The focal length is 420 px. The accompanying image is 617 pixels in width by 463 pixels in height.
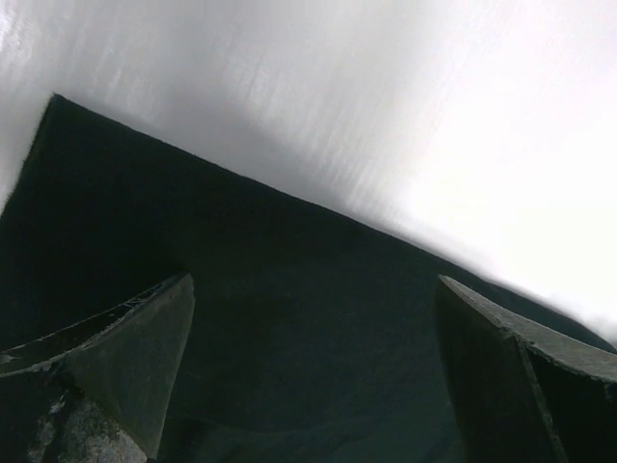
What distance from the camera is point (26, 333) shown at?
13.3 cm

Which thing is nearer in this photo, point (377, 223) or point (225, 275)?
point (225, 275)

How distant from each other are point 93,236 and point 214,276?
0.045 m

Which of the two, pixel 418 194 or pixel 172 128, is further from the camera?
pixel 418 194

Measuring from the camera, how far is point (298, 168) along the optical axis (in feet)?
0.514

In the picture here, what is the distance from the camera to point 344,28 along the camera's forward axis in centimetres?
14.0

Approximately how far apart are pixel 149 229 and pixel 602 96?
0.244 metres

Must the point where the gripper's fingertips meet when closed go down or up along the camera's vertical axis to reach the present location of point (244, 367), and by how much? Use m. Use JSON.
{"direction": "down", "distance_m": 0.041}

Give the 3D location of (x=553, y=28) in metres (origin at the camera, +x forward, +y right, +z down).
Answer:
(0.185, 0.111, -0.091)

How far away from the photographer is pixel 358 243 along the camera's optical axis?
0.612 ft

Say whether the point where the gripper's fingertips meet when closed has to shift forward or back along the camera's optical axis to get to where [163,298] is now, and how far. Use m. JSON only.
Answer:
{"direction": "back", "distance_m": 0.031}

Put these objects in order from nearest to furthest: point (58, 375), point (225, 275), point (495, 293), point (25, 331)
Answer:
point (58, 375) < point (25, 331) < point (225, 275) < point (495, 293)

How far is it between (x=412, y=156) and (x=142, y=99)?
0.111 m

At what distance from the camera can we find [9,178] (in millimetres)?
115

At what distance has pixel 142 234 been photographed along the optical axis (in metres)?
0.138

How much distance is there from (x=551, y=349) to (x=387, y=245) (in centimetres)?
11.6

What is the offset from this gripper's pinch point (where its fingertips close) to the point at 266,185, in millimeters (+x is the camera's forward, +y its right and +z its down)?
(4, -16, -36)

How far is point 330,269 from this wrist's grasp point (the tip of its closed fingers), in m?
0.037

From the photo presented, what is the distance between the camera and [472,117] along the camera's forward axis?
0.187 metres

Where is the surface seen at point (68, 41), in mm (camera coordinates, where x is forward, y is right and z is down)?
(107, -62, -49)

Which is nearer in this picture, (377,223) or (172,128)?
(172,128)

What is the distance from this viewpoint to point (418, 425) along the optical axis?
290 mm

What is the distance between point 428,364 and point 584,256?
0.515 feet

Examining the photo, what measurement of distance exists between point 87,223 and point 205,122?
0.158ft

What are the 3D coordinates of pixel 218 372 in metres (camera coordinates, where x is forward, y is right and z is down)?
(0.178, -0.038, 0.060)

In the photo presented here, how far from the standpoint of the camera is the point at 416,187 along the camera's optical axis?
191 millimetres

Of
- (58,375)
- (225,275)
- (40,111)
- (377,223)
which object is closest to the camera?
(58,375)
